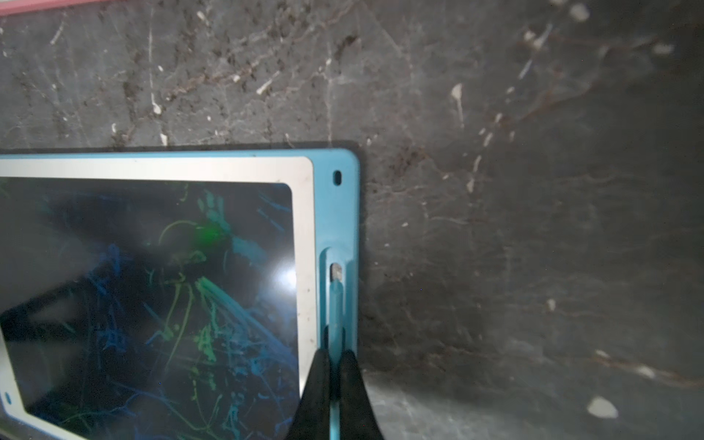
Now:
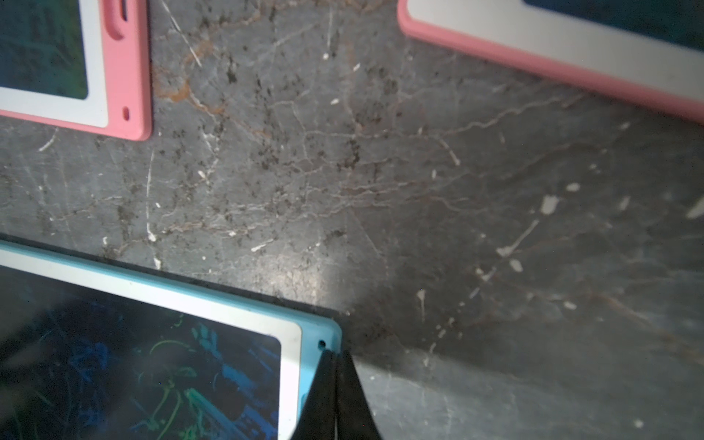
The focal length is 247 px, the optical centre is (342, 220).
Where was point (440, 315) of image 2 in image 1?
[484, 114]
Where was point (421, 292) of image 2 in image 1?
[457, 87]
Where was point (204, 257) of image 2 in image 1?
[209, 117]
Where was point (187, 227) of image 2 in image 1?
[190, 85]
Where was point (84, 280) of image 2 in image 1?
[97, 174]
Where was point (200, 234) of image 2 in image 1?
[204, 90]
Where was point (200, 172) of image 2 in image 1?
[199, 13]
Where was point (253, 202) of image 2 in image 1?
[254, 31]
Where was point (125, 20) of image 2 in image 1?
out of view
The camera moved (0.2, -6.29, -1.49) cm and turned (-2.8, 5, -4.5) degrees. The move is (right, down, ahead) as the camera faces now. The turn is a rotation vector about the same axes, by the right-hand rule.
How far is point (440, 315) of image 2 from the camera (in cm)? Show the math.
Match in image 1: (484, 114)
Lens distortion: small
Corrected for the turn = (484, 114) rotated by (2.8, -5, 4.5) degrees = (467, 115)
Shift in y = 115 - 315 = -200 px
Pixels from centre = 115 - 220 = -105 px
Depth = (focal length · move down - pixels from centre · move ahead) / shift = (247 · (-6.29) - (-105) · (-1.49)) / (-200) = (-1553.63 - 156.45) / (-200) = -1710.08 / (-200) = 8.6 cm
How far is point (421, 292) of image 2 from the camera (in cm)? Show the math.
Match in image 1: (457, 87)
Lens distortion: small, but non-square pixels can throw off triangulation
Estimated depth ≈ 9.1 cm
